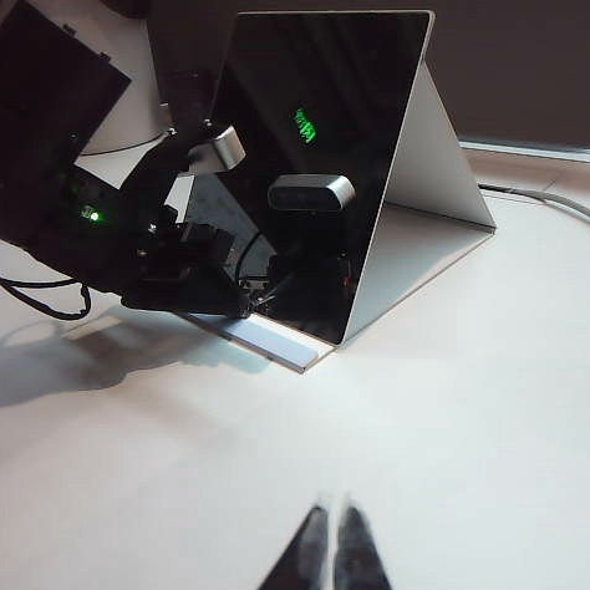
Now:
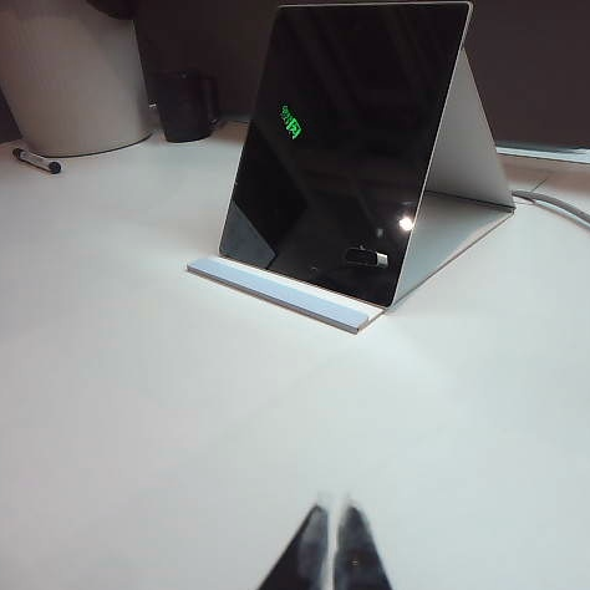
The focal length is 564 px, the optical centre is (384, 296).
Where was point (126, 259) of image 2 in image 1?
hidden
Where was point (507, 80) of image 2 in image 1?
[517, 80]
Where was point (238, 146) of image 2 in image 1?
hidden
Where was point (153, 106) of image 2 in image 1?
[165, 105]
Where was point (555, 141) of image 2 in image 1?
[565, 141]
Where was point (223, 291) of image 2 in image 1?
hidden
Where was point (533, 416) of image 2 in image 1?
[545, 417]
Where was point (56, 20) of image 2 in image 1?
[69, 20]
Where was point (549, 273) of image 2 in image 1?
[560, 273]
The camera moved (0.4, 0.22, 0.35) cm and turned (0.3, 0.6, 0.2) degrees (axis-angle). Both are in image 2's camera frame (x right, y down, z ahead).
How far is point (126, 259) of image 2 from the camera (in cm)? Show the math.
Match in image 1: hidden, so can't triangulate
Estimated depth ≈ 53.8 cm
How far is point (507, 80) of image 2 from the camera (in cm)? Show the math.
Match in image 1: (517, 80)
Lens distortion: small
Corrected for the turn = (517, 80) rotated by (-0.3, -0.6, -0.2) degrees = (510, 83)
Parallax in x = 510 − 507 = 3 px, too small to triangulate
Estimated depth ≈ 69.8 cm
